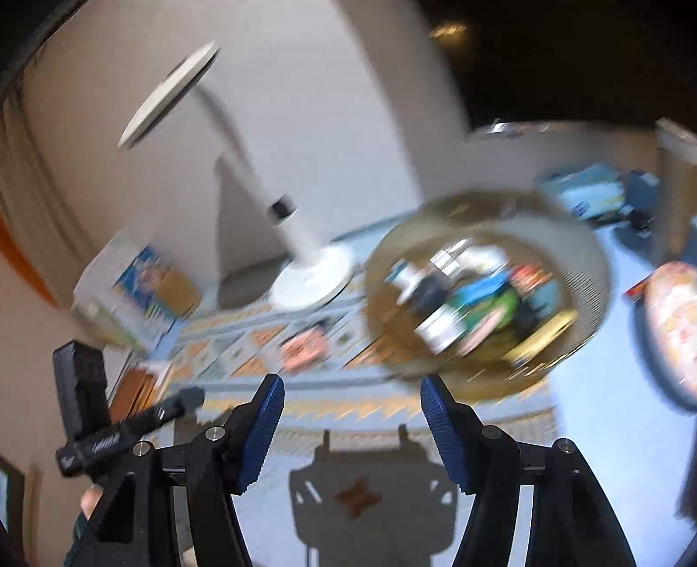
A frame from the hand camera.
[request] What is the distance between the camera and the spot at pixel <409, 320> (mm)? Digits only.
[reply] 282
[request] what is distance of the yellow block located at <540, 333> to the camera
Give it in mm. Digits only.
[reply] 200
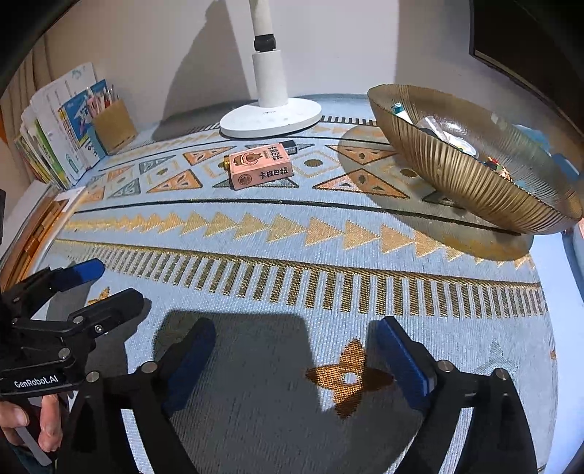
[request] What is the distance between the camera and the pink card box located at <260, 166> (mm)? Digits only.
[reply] 185
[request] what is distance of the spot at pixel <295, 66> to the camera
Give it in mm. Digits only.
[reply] 291
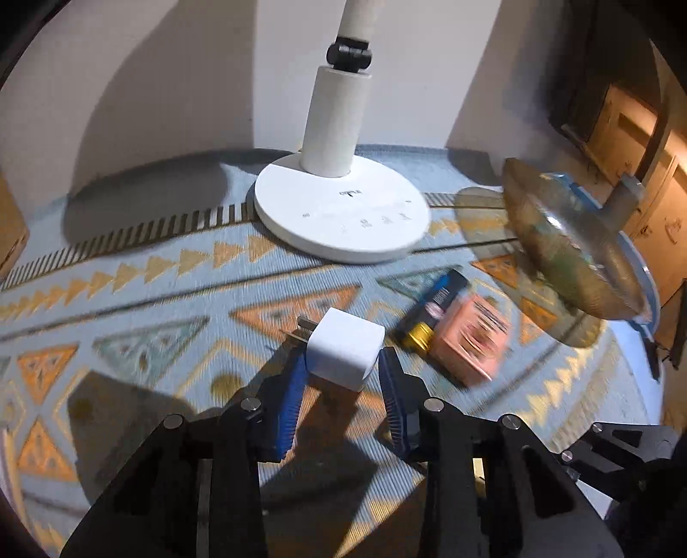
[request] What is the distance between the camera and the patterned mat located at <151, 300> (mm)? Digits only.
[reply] 137
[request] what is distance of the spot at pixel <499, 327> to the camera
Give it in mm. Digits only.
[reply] 153
